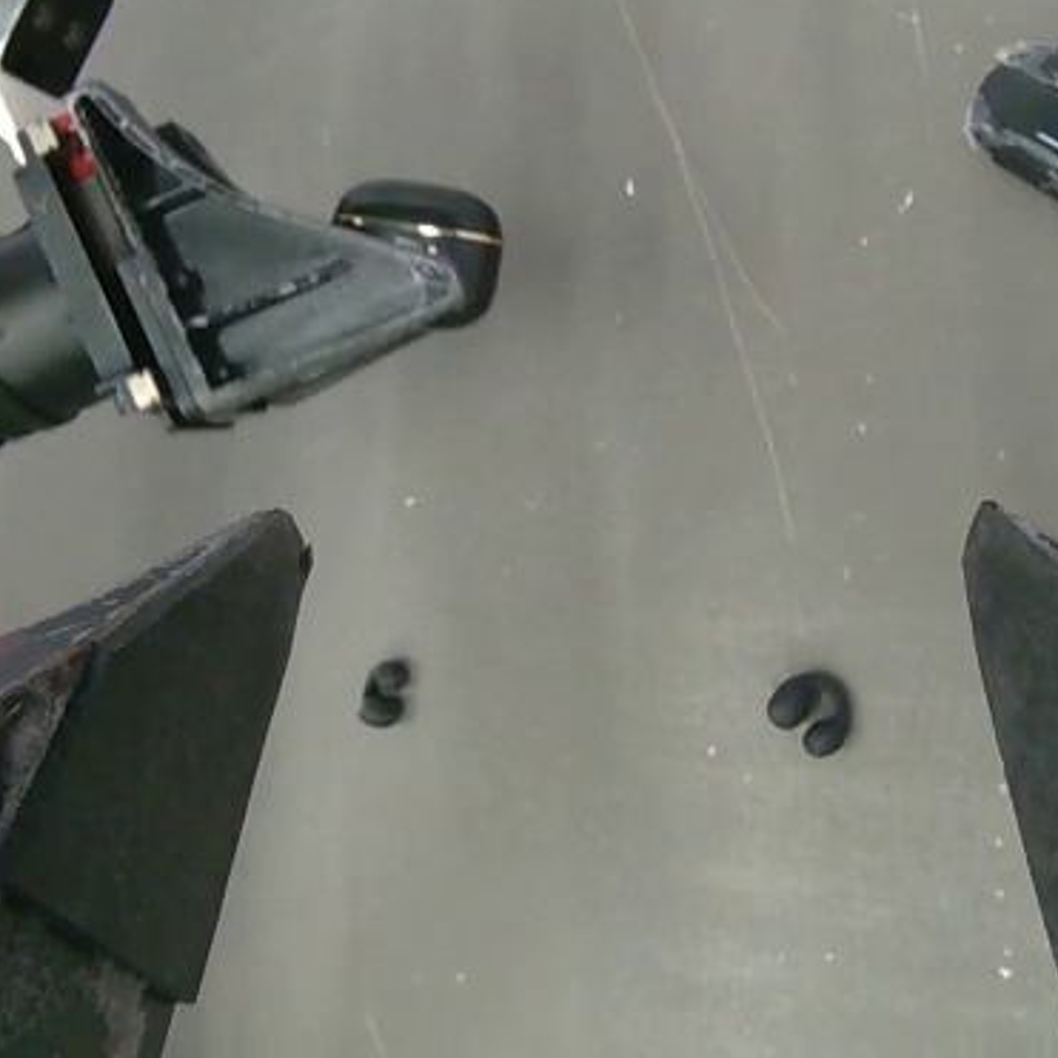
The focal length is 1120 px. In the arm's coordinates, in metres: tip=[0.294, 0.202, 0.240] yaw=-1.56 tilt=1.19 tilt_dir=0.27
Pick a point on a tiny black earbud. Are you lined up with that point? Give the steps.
Tiny black earbud: at (811, 694)
Spot straight below the gripper: (1040, 605)
Error right in the picture: about -0.073 m
Error up in the picture: about -0.027 m
Picture right, in the arm's axes = (cos(yaw), sin(yaw)) = (cos(-1.56), sin(-1.56)) = (0.011, -1.000)
Picture up, in the arm's axes = (-sin(yaw), cos(yaw)) = (1.000, 0.011)
Move = error right * picture right + error up * picture up = -0.073 * (0.011, -1.000) + (-0.027) * (1.000, 0.011) = (-0.028, 0.073) m
Goal = tip + move = (0.294, 0.202) + (-0.028, 0.073) = (0.266, 0.275) m
Length of the move = sqrt((-0.028)^2 + 0.073^2) = 0.078 m
Lined up (within 0.02 m)? 0.078 >= 0.02, so no
